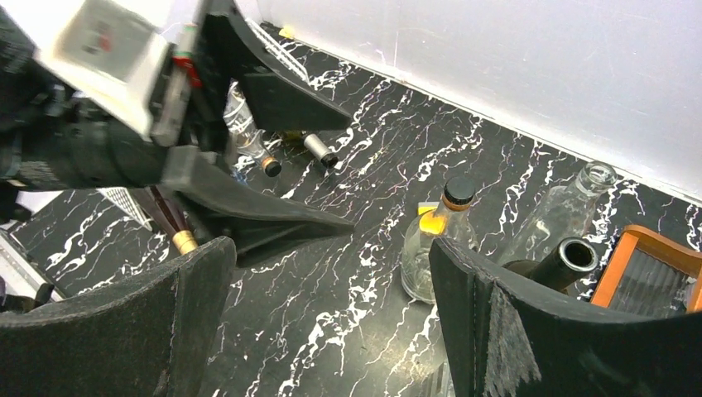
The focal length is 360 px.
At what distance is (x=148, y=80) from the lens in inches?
6.54

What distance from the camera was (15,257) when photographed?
0.627 m

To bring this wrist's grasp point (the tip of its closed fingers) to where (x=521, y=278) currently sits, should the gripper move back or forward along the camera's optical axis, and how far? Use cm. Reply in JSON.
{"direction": "back", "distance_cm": 5.3}

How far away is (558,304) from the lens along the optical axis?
0.076 meters

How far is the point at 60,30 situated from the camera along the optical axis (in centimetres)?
13.0

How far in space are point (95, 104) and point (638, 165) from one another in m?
0.775

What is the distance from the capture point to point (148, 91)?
0.547 feet

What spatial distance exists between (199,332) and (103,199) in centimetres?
70.7

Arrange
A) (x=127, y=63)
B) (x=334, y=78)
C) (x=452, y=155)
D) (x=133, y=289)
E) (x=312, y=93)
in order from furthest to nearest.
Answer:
(x=334, y=78), (x=452, y=155), (x=312, y=93), (x=127, y=63), (x=133, y=289)

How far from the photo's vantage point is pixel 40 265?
0.615 meters

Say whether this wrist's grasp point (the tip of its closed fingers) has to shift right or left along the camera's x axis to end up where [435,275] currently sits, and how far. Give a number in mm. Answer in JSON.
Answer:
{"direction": "right", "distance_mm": 41}

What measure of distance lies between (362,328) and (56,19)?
1.596ft

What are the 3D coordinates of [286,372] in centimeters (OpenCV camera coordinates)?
(-9.1, 24.0, 50.3)

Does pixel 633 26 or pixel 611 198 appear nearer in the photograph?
pixel 633 26

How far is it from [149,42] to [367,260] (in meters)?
0.469

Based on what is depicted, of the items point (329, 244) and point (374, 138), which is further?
point (374, 138)

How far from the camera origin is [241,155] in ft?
2.329

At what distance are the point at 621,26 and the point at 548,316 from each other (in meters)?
0.621

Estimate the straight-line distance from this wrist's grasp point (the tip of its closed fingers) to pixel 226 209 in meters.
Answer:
0.059

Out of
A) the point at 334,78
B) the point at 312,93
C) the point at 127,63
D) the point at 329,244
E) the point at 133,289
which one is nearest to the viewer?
the point at 133,289

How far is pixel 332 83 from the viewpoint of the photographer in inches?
31.62

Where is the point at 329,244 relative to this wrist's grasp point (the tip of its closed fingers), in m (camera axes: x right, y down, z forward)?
(-0.030, 0.053, 0.450)

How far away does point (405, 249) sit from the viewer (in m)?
0.496

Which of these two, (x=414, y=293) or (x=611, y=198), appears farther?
(x=611, y=198)

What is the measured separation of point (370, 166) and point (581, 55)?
38.5 cm

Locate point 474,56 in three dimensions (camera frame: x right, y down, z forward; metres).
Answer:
(0.231, -0.273, 0.670)

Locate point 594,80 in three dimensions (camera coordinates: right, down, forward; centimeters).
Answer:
(39.5, -19.8, 57.7)
